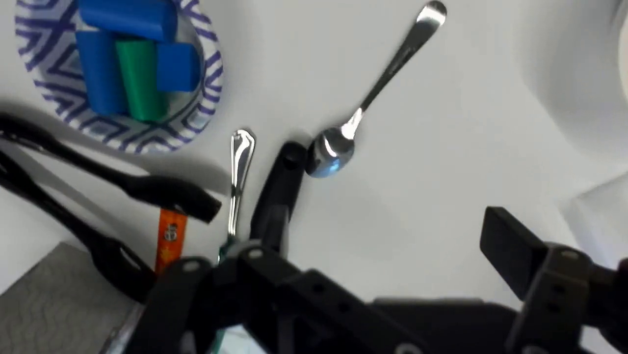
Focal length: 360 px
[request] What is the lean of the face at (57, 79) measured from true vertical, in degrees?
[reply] 38
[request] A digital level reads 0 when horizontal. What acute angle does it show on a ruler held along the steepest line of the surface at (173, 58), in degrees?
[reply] 15
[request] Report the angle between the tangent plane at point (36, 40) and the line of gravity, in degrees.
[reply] 46
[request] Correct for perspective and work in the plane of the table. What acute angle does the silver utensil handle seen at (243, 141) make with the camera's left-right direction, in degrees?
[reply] 77
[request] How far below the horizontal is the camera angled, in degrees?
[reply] 62
